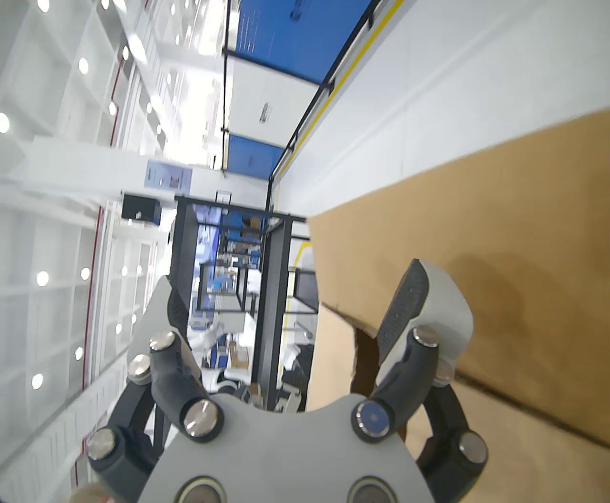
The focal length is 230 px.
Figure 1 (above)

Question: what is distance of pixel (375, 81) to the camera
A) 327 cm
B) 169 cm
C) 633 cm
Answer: B)

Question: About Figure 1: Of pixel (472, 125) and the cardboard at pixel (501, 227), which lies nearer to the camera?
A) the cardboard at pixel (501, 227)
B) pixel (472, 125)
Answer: A)

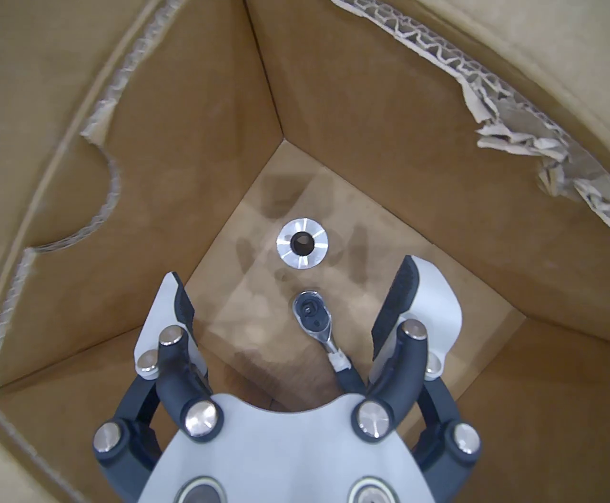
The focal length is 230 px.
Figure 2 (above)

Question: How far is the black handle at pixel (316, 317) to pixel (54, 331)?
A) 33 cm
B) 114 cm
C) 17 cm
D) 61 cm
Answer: C)

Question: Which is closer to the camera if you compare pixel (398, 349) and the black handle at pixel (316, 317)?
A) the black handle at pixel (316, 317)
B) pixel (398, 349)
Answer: B)

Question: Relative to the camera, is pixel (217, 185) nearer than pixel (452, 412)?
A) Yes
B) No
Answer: B)

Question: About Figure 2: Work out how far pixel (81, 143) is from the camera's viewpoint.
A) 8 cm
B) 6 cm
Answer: A)

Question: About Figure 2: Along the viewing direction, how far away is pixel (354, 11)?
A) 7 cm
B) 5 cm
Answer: A)

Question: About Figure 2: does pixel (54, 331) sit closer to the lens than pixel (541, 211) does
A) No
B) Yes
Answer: A)

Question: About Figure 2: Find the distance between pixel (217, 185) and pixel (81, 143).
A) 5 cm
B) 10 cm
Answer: B)

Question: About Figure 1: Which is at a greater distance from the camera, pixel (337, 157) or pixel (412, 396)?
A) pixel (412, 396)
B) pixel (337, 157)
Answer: B)

